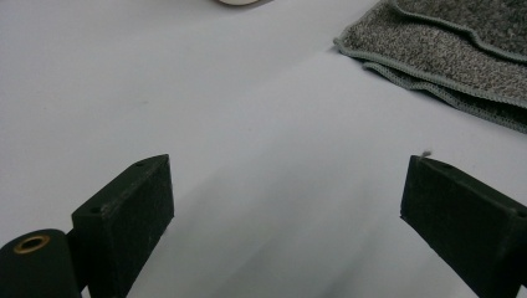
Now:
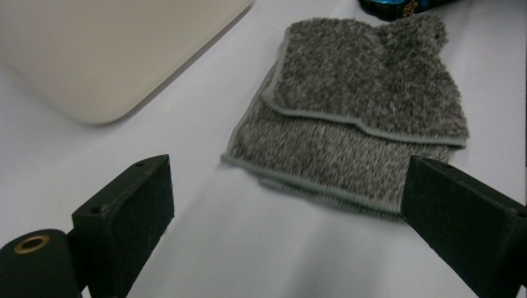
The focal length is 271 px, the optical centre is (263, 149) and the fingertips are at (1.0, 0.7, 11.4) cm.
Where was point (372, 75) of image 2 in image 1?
[492, 8]
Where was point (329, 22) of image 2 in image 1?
out of view
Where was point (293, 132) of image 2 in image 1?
[406, 31]
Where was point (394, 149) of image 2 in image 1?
[504, 66]
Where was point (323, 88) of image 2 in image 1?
[442, 5]
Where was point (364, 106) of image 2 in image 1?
[482, 24]
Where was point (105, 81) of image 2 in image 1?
out of view
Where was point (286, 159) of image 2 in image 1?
[396, 48]
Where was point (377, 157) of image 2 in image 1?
[485, 65]
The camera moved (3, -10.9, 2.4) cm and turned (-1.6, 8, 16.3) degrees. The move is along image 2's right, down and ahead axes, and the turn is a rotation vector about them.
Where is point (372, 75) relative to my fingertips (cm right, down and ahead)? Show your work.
In image 1: (492, 8)
Lens distortion: small
With the camera's turn undone = (492, 8) rotated by (1.6, -8, -16.3) degrees = (393, -38)
Shift in y = -38 - 75 = -113 px
Pixels from centre = -38 - 149 = -187 px
Depth = (focal length × move down - pixels from centre × move ahead) / shift = (271 × (-10.9) - (-187) × 2.4) / (-113) = (-2953.9 - (-448.8)) / (-113) = -2505.1 / (-113) = 22.2 cm
Right of the camera = (x - centre x) × depth / focal length = (372 - 263) × 22.2 / 271 = 8.9 cm
Down from the camera = (y - centre y) × depth / focal length = (75 - 149) × 22.2 / 271 = -6.1 cm
From the fingertips = (right, down, depth) - fingertips = (8.9, -6.1, 22.2) - (1.0, 0.7, 11.4) = (7.9, -6.8, 10.8) cm
Would closing now pinch that exact spot? no
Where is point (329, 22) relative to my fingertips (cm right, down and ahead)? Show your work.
In image 1: out of view, so can't triangulate
Estimated depth ≈ 24.9 cm
Right of the camera = (x - centre x) × depth / focal length = (329 - 263) × 24.9 / 271 = 6.1 cm
Down from the camera = (y - centre y) × depth / focal length = (22 - 149) × 24.9 / 271 = -11.7 cm
From the fingertips = (right, down, depth) - fingertips = (6.1, -11.7, 24.9) - (1.0, 0.7, 11.4) = (5.1, -12.4, 13.5) cm
Would closing now pinch that exact spot? no
